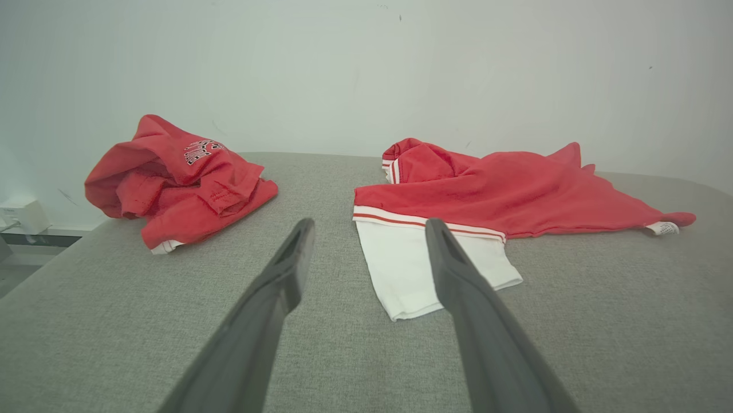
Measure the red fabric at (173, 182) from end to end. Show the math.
Physical span ≈ 13.0 cm
Opposite edges: (122, 143), (228, 225)
Apparent span = √((228 - 122)² + (225 - 143)²) = 134 px
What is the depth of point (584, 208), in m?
0.353
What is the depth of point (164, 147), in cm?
27.7
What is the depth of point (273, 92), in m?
0.601
